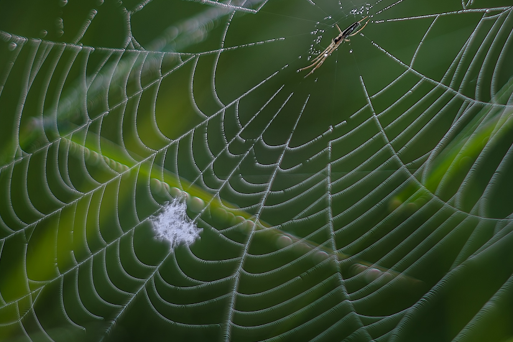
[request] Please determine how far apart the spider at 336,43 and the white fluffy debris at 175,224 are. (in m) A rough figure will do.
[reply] They're about 0.05 m apart.
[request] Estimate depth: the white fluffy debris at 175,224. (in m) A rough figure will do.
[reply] Roughly 0.11 m from the viewpoint.
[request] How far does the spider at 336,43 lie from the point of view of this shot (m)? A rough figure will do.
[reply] About 0.11 m.
